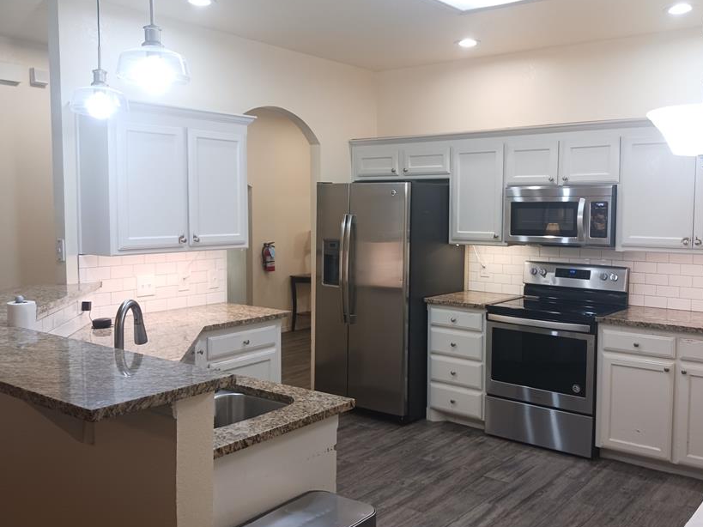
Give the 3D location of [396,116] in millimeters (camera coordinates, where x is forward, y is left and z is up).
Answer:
(5790, -385, 1262)

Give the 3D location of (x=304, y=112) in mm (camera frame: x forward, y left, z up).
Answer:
(5240, 361, 1167)

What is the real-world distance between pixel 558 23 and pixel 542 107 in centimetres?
82

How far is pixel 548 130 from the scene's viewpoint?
14.8ft

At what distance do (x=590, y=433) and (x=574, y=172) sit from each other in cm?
169

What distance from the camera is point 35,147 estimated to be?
518cm

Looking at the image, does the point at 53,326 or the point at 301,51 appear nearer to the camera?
the point at 53,326

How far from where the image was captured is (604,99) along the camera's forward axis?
460 cm

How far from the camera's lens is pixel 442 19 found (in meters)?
4.16

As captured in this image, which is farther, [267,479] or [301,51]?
[301,51]

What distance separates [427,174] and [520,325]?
57.7 inches

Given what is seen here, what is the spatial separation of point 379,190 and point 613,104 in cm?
172

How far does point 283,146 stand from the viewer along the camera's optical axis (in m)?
8.42

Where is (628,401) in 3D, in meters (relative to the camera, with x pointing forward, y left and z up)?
(4.01, -1.68, -0.83)

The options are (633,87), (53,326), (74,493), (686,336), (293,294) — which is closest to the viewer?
(74,493)

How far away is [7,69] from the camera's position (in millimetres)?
4924

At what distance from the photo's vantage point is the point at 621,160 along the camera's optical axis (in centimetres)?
423

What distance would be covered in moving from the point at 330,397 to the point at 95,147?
7.56 feet

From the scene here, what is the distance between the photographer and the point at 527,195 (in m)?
4.62

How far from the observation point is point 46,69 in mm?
5223

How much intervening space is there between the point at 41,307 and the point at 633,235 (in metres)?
3.37

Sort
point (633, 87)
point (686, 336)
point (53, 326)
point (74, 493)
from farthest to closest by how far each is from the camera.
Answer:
point (633, 87) > point (686, 336) > point (53, 326) > point (74, 493)

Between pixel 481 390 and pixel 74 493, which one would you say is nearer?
pixel 74 493
